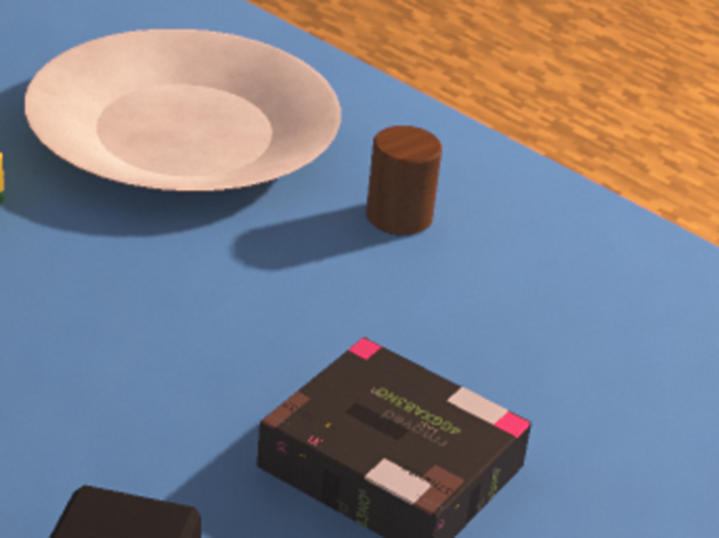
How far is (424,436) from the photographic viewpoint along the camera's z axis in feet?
2.221

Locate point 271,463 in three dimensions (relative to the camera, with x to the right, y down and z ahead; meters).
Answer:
(-0.035, 0.079, 0.686)

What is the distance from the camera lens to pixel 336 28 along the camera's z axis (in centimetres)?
296.2

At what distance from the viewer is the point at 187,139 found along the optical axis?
34.69 inches

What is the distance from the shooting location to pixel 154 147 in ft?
2.861

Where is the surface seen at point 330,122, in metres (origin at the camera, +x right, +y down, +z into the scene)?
(-0.015, -0.077, 0.880)

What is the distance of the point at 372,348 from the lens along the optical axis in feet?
2.360

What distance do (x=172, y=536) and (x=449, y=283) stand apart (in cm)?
24.0

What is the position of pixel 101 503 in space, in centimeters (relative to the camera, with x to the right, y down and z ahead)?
(-9.3, 8.5, 62.2)

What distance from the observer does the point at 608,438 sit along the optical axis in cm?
72.4

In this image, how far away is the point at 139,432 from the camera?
0.705 metres

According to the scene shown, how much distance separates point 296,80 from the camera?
91.7 cm

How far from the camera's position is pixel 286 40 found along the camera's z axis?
983mm
